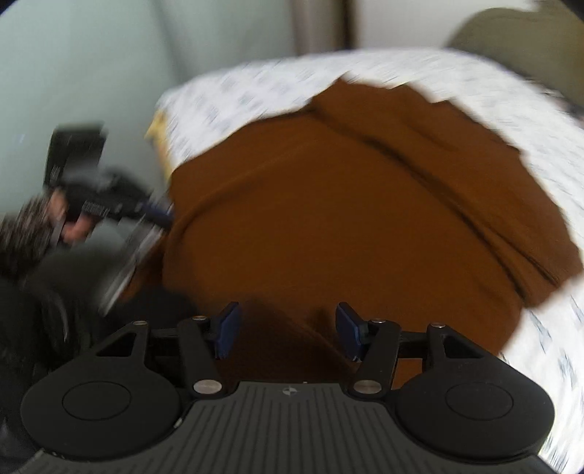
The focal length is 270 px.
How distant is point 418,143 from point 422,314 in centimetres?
23.6

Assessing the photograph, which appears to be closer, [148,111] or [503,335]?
[503,335]

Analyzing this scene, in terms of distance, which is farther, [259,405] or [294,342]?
[294,342]

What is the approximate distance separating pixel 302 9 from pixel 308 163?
1.330 meters

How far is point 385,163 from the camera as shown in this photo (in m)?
0.299

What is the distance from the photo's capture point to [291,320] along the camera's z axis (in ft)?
0.667

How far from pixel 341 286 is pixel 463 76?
584 millimetres

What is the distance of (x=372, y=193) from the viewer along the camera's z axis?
27.1 centimetres

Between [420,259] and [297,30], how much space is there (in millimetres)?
1487

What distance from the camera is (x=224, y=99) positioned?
41.7cm

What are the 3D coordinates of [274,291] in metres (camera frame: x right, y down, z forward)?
(-0.013, 0.039, 0.220)

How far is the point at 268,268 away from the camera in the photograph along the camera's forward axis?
23.2cm

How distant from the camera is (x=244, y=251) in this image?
243mm

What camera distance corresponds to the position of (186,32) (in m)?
0.612

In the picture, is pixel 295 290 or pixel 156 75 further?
pixel 156 75

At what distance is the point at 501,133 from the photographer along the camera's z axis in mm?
329

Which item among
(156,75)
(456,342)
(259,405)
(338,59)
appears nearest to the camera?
(259,405)

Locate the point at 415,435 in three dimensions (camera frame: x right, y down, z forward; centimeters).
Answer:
(2.5, 3.9, 4.0)

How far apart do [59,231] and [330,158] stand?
1.100ft

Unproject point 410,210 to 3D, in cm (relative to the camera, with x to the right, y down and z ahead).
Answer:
(12.2, -3.3, 25.8)

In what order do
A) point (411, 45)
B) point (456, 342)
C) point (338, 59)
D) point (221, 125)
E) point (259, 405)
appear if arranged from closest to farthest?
point (259, 405) < point (456, 342) < point (221, 125) < point (338, 59) < point (411, 45)

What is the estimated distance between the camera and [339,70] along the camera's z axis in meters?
0.446

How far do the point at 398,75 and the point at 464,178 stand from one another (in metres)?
0.293
